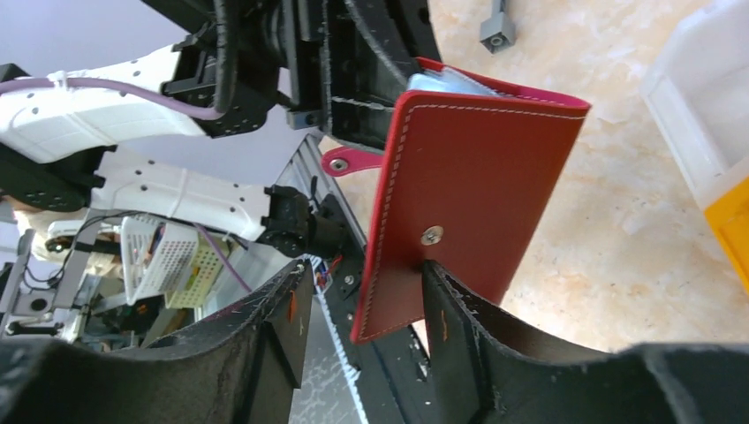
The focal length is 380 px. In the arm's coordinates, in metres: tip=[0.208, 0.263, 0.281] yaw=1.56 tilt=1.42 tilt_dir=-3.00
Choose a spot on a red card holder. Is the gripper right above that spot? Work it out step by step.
Red card holder: pixel (476, 169)
Going straight down, the gripper lands at: (599, 345)
Error right in the image ≈ 0.052 m, after correcting for the viewing angle (in raw pixels, the point is left of the landing spot)
Error up in the image ≈ 0.022 m
Image right, in the arm's axes = (cos(yaw), sin(yaw)) = (cos(1.56), sin(1.56)) = (0.011, 1.000)
Image up, in the arm's axes = (-sin(yaw), cos(yaw)) = (-1.000, 0.011)
Move = error right · image right + error up · image up = 0.052 · (0.011, 1.000) + 0.022 · (-1.000, 0.011) = (-0.021, 0.052) m
New position = tip + move = (0.208, 0.263) + (-0.021, 0.052) = (0.187, 0.315) m
Distance to move = √((-0.021)² + 0.052²) = 0.056 m
Lined up (within 0.02 m)? 0.056 ≥ 0.02, so no
